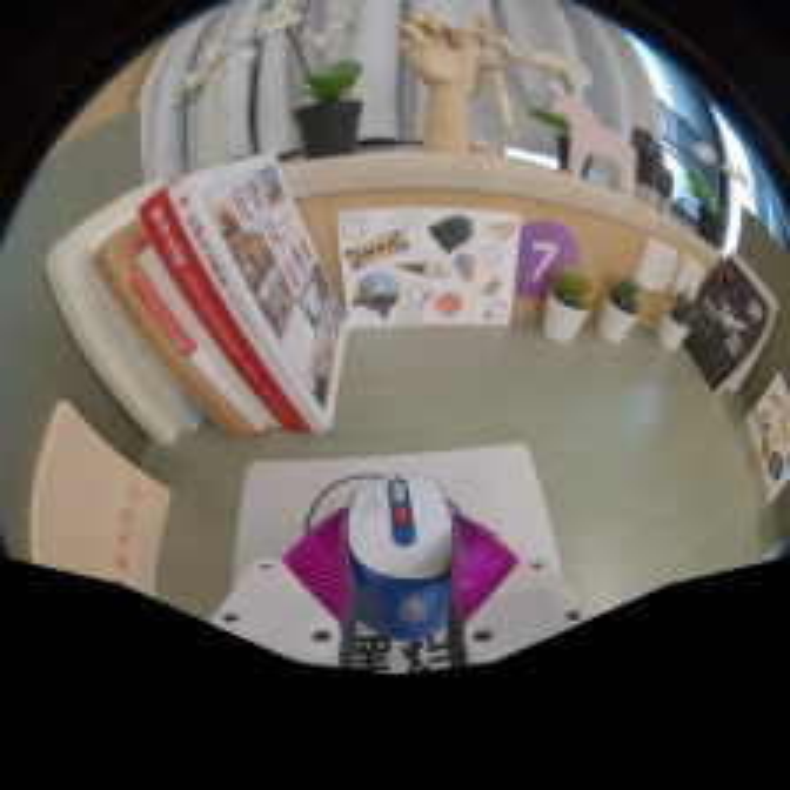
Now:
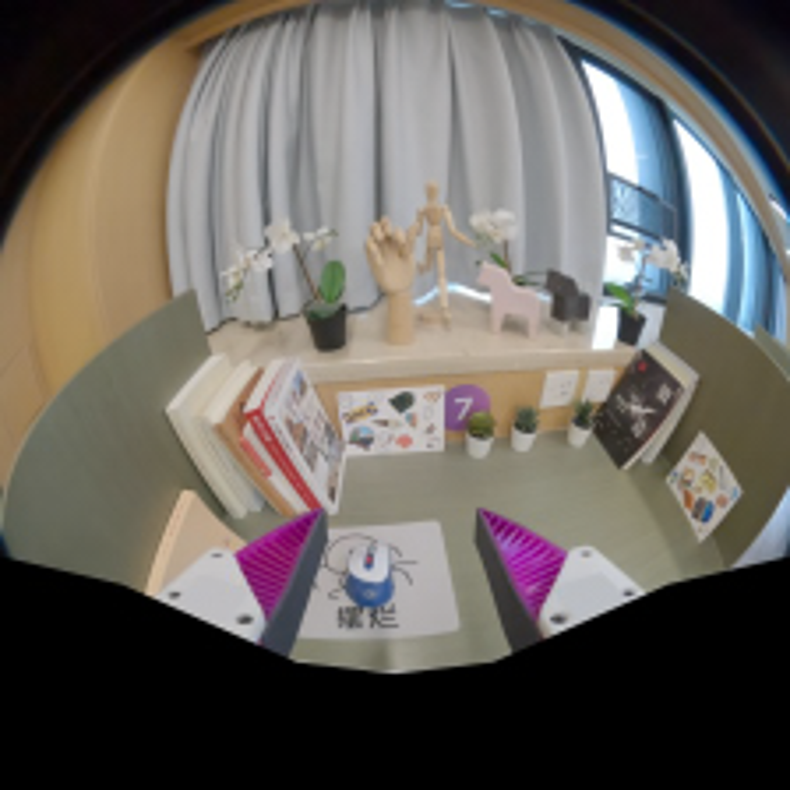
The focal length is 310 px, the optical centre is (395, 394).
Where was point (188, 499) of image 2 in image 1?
[61, 413]
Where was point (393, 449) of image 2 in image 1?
[428, 318]
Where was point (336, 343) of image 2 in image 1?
[341, 150]
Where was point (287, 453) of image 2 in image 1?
[218, 288]
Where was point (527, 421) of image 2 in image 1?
[629, 296]
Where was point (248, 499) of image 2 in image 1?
[175, 409]
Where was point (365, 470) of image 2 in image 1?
[379, 352]
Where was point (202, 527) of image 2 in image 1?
[85, 468]
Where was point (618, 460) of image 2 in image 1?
[712, 380]
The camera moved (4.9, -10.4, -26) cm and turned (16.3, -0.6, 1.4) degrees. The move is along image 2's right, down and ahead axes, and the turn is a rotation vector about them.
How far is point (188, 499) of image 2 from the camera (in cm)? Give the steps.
In image 1: (61, 413)
Lens distortion: too large to triangulate
Depth ≈ 37.3 cm
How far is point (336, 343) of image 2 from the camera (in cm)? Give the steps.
In image 1: (341, 150)
Lens distortion: too large to triangulate
Depth ≈ 60.1 cm
